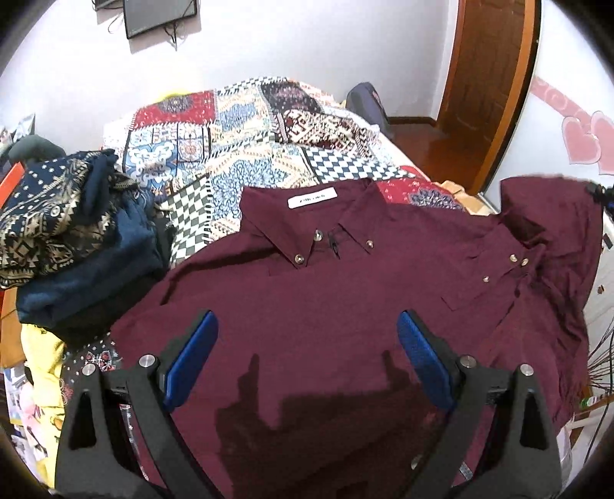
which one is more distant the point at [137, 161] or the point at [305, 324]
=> point at [137, 161]
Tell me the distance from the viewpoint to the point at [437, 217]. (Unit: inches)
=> 12.6
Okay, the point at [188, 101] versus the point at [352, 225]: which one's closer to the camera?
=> point at [352, 225]
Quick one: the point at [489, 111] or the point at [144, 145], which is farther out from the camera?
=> point at [489, 111]
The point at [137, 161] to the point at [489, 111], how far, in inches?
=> 81.9
